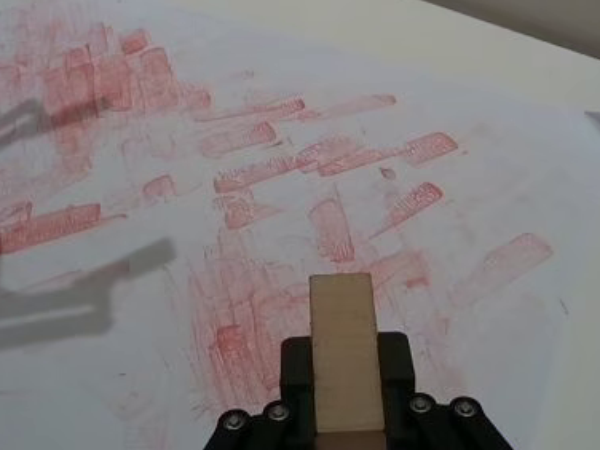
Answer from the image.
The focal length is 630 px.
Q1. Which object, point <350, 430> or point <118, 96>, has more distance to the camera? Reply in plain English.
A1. Between point <350, 430> and point <118, 96>, the more distant from the lens is point <118, 96>.

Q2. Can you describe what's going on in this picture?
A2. A black gripper is holding a pale wooden piece over a large white sheet. The sheet is covered in reddish smears and rectangular prints, some faint and some darker. Grey shadows fall across its left side.

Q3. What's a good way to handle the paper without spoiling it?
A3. Lift it by its clean edges and avoid rubbing the red marks, in case they smudge.

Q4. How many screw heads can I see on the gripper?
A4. Four

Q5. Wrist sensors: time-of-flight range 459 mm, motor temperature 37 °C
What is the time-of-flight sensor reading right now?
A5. 459 mm

